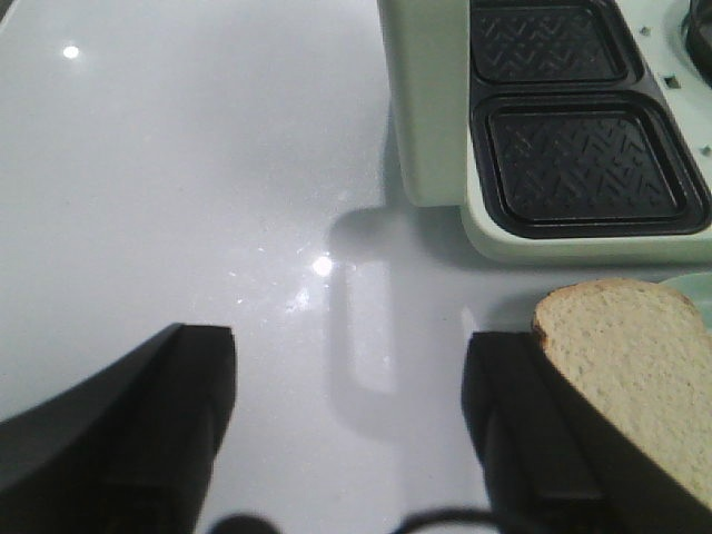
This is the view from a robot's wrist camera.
Question: I'm trying to tell which is farther from the camera, the spot at pixel x=642, y=176 or the spot at pixel x=661, y=446.
Answer: That's the spot at pixel x=642, y=176.

Question: Quick sanity check: the spot at pixel x=560, y=58 more than 19 centimetres out from the camera? (yes/no)
Answer: Yes.

Question: Can you tell how far the spot at pixel x=159, y=167 is from the camera, in centimetres? Roughly is fine.
Answer: About 43 centimetres.

Question: need distance the spot at pixel x=642, y=176 to the spot at pixel x=159, y=167
Report lengths in centimetres. Roughly is fine.
Answer: I get 35 centimetres.

Question: how far away is the spot at pixel x=300, y=183 from the spot at pixel x=661, y=446
Report lengths in centimetres. Roughly is fine.
Answer: 29 centimetres

Question: Is the gap between the camera and the spot at pixel x=244, y=289 smaller than 30 centimetres? (yes/no)
Answer: No.

